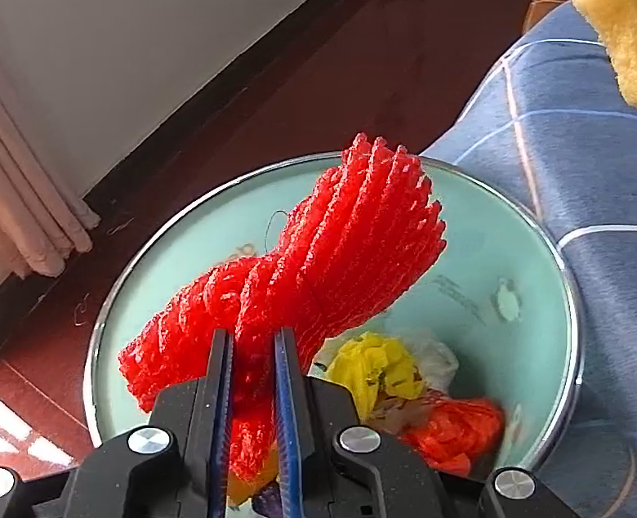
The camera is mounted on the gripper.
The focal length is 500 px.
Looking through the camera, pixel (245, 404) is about 12.1 cm away.
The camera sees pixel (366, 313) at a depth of 15.1 cm.
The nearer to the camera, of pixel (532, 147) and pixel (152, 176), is pixel (532, 147).
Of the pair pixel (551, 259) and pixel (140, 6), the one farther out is pixel (140, 6).
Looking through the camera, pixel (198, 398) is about 9.4 cm away.
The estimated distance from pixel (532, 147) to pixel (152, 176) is 123.5 cm.
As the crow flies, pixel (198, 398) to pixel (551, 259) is 17.6 cm.
